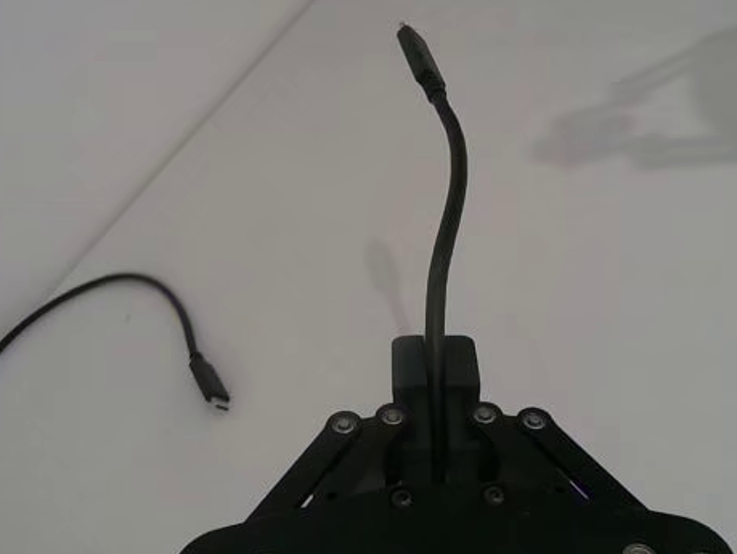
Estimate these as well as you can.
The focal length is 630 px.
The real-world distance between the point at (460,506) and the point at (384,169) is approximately 28.5 cm.
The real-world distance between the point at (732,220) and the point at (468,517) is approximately 21.6 cm.
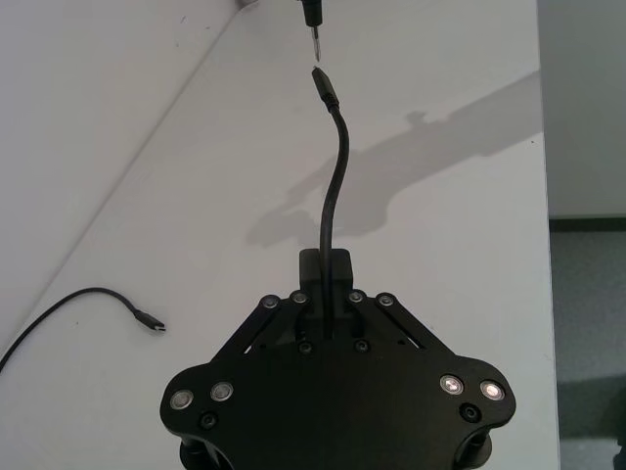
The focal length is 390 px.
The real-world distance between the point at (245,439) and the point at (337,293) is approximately 7.3 cm.
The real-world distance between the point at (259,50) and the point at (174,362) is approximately 49.7 cm.
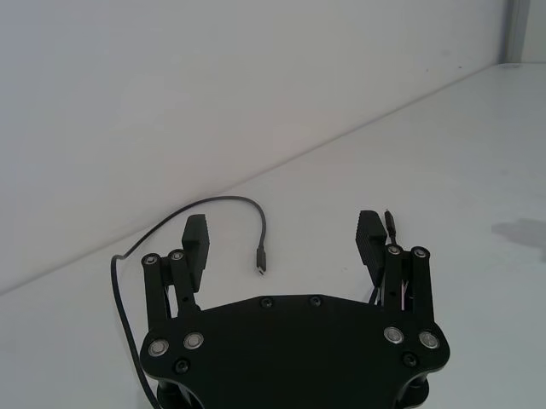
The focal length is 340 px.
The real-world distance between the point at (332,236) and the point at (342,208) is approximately 5.6 cm.
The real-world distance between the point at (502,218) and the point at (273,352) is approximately 35.1 cm.
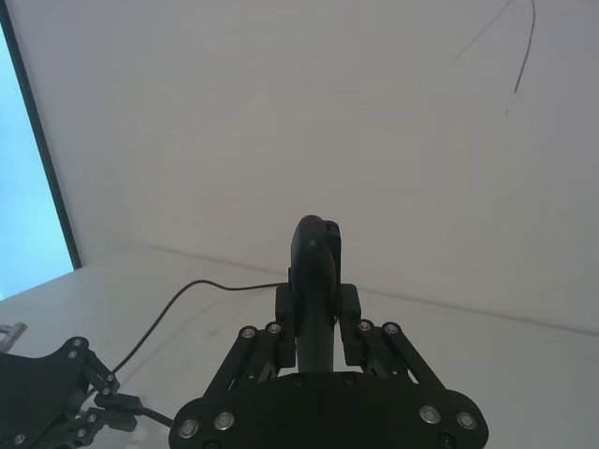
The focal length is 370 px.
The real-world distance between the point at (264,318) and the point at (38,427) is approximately 34.8 cm.
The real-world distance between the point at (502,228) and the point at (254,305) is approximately 38.8 cm.
